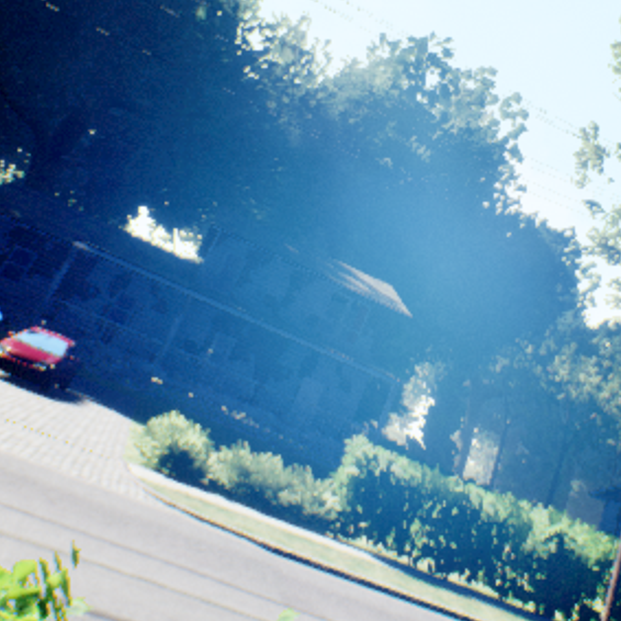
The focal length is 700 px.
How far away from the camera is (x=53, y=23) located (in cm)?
4275

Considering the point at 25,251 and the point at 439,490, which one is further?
the point at 25,251

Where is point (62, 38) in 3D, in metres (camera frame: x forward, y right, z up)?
(44.16, -15.18, 17.15)

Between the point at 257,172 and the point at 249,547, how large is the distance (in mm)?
50988

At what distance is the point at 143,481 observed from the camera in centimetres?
1551

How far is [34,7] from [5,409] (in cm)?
3482

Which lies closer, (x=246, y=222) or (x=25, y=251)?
(x=25, y=251)

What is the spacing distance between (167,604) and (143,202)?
52210mm

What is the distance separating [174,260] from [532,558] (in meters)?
26.1

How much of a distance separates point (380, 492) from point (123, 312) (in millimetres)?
21258

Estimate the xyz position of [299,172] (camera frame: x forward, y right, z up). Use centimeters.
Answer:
(6425, -80, 1296)

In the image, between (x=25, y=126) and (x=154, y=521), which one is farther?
(x=25, y=126)

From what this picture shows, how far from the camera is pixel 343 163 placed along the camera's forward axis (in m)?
62.7

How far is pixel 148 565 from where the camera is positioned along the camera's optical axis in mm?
10367

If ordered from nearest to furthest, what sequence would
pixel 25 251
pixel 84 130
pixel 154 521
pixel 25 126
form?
pixel 154 521 → pixel 25 251 → pixel 84 130 → pixel 25 126

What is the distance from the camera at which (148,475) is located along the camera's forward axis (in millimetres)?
16517

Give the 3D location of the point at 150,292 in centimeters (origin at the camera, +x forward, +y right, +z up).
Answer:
(3642, -744, 127)

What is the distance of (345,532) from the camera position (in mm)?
18253

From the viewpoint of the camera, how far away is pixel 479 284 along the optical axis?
6025 cm

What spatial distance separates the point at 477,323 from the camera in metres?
63.6

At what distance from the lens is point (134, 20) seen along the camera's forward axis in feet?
156

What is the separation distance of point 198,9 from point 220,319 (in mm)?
35213

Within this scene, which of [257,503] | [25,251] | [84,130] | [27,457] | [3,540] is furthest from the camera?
[84,130]
